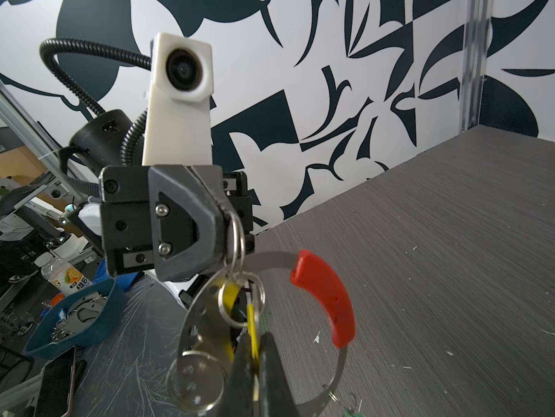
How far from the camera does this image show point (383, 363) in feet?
1.143

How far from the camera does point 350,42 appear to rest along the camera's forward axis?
569mm

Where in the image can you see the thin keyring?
(263, 293)

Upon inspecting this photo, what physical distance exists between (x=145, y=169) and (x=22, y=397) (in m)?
0.763

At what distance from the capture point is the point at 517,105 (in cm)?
61.9

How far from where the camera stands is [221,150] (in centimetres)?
60.5

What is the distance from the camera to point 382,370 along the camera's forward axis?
34.3 cm

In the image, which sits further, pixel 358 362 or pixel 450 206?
pixel 450 206

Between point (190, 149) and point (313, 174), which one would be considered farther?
point (313, 174)

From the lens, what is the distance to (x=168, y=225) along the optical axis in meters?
0.132

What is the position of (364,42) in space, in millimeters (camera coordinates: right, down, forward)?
(201, -366, 577)

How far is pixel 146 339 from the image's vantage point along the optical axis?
0.514 metres

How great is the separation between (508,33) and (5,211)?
4.010ft

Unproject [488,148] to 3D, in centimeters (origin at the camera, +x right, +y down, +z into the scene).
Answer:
(49.5, -13.1, 60.7)

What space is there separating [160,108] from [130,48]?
462mm

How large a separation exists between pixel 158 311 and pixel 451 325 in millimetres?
598

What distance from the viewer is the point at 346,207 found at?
0.623m

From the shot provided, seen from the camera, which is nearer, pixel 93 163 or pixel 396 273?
pixel 93 163
